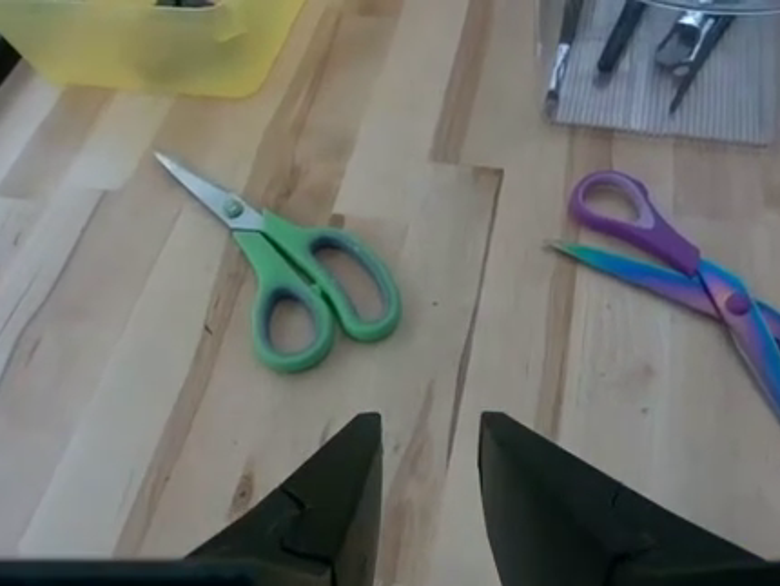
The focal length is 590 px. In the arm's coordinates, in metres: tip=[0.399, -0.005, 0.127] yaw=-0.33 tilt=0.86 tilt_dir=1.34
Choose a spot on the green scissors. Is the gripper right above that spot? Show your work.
Green scissors: pixel (311, 274)
Where the gripper would land: (445, 553)
Error right in the image ≈ -0.060 m
Error up in the image ≈ 0.131 m
Image right, in the arm's axes = (cos(yaw), sin(yaw)) = (cos(-0.33), sin(-0.33)) = (0.946, -0.324)
Image up, in the arm's axes = (-sin(yaw), cos(yaw)) = (0.324, 0.946)
Move = error right × image right + error up × image up = -0.060 × (0.946, -0.324) + 0.131 × (0.324, 0.946) = (-0.014, 0.143) m
Target = tip + move = (0.399, -0.005) + (-0.014, 0.143) = (0.385, 0.138) m
Length of the move = √((-0.014)² + 0.143²) = 0.144 m
Lined up (within 0.02 m)? 0.144 ≥ 0.02, so no
